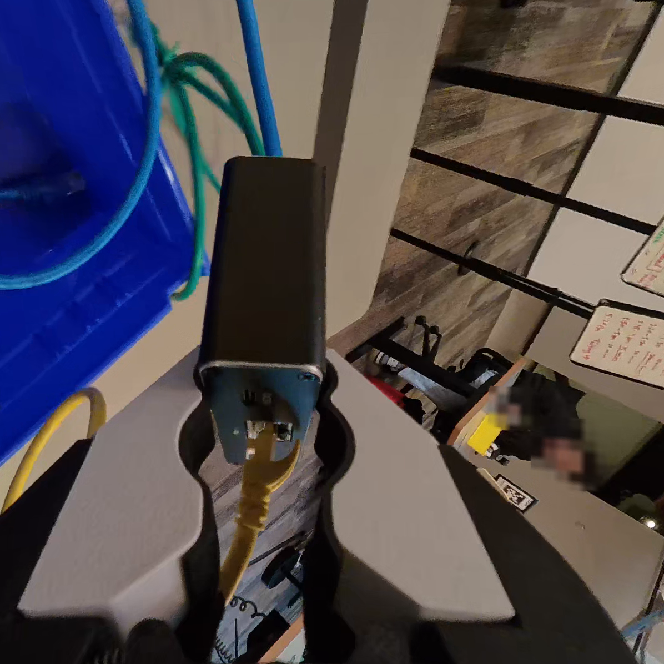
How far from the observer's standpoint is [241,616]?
9.182 feet

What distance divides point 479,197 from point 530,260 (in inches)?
84.03

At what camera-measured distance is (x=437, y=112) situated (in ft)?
6.82

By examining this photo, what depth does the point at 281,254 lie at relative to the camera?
0.11m

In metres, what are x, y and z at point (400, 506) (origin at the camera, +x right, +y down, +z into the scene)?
(0.011, 0.032, 0.078)

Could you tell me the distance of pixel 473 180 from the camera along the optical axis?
9.180 ft

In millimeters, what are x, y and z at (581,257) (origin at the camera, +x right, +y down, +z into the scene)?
(2152, -587, 4545)

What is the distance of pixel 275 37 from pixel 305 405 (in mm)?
353

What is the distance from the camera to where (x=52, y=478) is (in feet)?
0.24

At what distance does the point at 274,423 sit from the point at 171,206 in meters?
0.17

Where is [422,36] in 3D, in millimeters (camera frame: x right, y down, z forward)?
(83, -292, 527)

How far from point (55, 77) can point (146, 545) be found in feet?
0.82

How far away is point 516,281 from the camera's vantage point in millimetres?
1670

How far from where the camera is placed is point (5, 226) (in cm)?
25.8

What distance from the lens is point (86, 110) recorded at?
0.23 metres

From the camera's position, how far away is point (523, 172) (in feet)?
11.20
